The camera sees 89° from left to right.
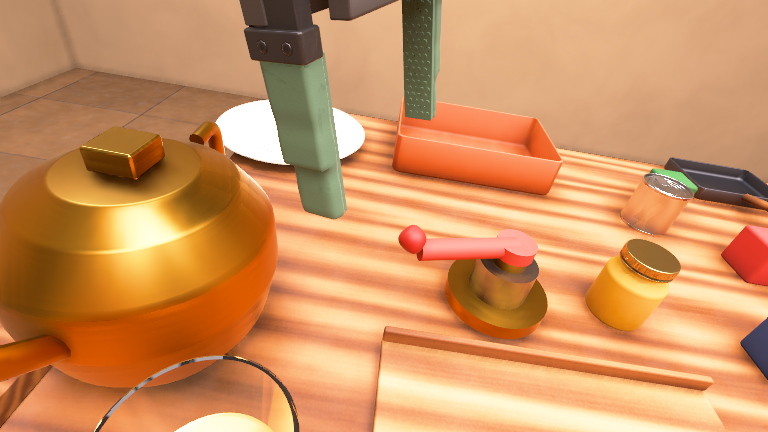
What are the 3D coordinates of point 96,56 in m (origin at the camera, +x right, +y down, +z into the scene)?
(-1.798, -0.998, 2.432)

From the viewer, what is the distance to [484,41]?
2201 millimetres

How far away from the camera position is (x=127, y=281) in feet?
0.65

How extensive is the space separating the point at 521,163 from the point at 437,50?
0.991 feet

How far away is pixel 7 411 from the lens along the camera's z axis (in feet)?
1.65

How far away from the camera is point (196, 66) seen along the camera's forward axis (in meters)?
2.42

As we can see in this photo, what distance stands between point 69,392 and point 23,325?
81 millimetres

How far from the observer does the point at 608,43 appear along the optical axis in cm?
215.6

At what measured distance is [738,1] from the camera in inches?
78.49

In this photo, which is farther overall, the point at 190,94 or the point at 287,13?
the point at 190,94

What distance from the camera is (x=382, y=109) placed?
97.86 inches

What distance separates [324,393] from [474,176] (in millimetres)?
348

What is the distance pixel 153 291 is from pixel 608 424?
1.013ft

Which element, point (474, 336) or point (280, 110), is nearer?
point (280, 110)

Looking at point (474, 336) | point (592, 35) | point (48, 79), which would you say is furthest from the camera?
point (48, 79)

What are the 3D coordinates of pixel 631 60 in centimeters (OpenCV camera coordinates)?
(139.9, -87.9, 219.8)

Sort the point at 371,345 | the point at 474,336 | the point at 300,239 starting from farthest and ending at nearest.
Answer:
the point at 300,239 → the point at 474,336 → the point at 371,345

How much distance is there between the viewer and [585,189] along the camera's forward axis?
1.867ft

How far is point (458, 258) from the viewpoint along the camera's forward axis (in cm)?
31.1

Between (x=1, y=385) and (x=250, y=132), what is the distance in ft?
1.49

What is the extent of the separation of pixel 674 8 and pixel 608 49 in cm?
33.7

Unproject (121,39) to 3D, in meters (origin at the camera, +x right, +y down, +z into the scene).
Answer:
(-1.592, -1.070, 2.358)
